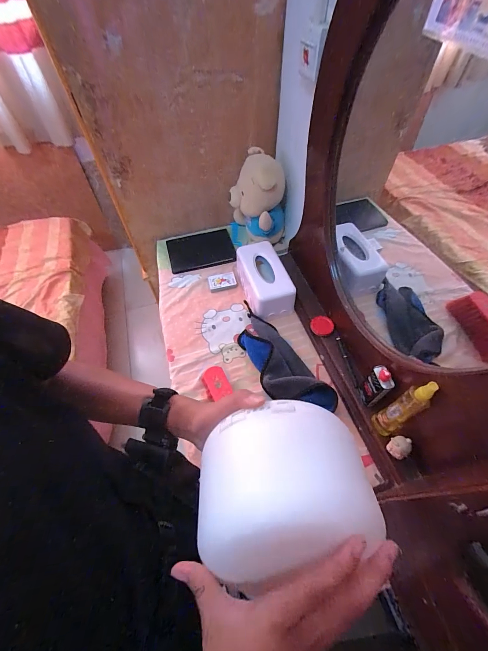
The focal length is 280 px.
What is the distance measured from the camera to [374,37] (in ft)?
1.497

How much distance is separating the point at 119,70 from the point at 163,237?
1.651ft

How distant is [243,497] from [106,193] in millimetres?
1842

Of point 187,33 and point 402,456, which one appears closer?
point 402,456

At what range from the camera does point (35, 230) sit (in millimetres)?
1416

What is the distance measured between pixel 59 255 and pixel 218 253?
2.716ft

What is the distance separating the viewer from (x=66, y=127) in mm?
1354

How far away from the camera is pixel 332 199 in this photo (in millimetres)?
821

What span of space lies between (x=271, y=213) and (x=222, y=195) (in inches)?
8.91

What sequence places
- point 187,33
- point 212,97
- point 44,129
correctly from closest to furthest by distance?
point 187,33 < point 212,97 < point 44,129

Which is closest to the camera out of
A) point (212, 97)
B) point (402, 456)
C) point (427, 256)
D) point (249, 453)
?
point (249, 453)

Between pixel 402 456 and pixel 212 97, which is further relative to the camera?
pixel 212 97

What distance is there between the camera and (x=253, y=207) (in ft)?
2.915

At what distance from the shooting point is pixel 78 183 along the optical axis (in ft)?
5.147

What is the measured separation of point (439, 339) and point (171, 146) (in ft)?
3.145

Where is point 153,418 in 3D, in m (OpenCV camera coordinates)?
(-0.113, 0.117, 0.354)

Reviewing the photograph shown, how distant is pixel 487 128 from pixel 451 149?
20.64 inches

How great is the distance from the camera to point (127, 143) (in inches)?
31.70

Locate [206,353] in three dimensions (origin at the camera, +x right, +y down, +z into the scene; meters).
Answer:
(-0.108, 0.079, 0.812)

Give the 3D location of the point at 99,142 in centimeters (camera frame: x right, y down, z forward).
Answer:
(-40.5, -51.5, 79.4)

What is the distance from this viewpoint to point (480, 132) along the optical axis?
1916 mm

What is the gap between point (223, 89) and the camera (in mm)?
778
